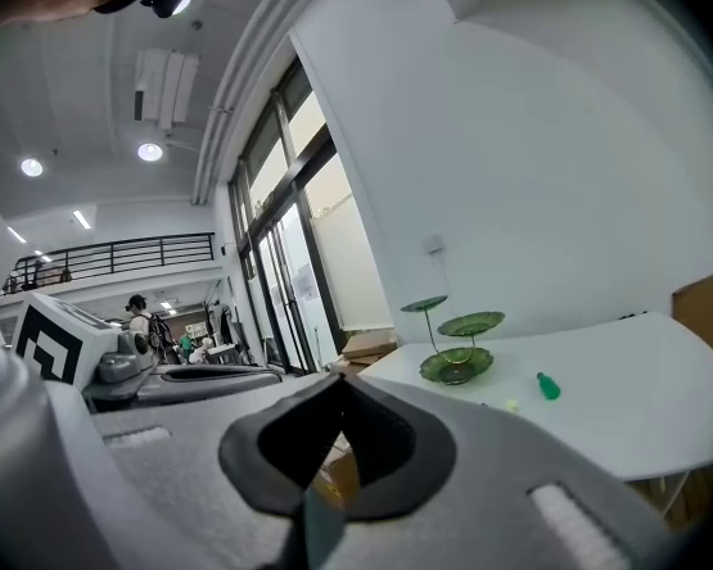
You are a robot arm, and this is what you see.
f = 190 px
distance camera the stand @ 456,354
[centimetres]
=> 72.2
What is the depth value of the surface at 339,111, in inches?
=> 50.8
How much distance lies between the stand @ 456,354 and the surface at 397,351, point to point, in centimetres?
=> 40.1
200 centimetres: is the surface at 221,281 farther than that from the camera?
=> yes
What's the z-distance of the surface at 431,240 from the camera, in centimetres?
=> 102.1
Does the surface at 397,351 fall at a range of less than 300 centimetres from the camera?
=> yes
